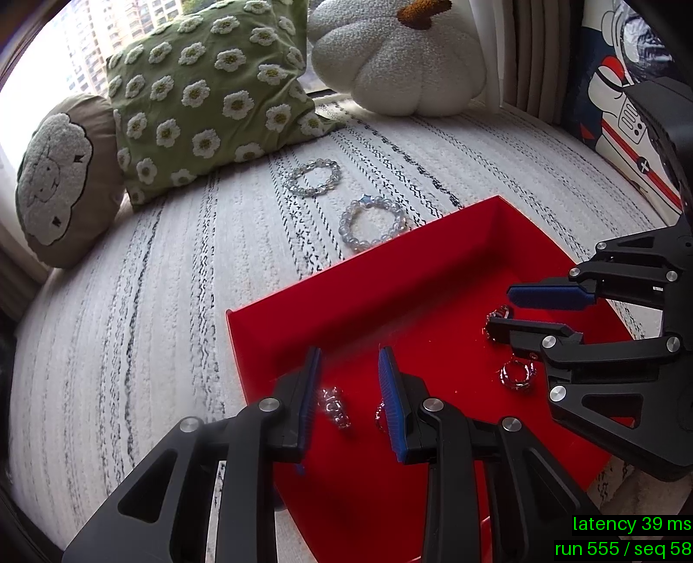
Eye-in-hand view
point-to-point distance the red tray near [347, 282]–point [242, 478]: 12.5 centimetres
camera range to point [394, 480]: 12.2 centimetres
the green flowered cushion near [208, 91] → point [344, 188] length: 26.8 centimetres
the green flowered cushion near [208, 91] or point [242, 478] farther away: the green flowered cushion near [208, 91]
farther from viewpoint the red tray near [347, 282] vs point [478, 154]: point [478, 154]
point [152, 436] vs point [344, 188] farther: point [344, 188]
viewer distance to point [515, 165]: 28.4 centimetres
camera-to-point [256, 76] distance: 28.7 centimetres
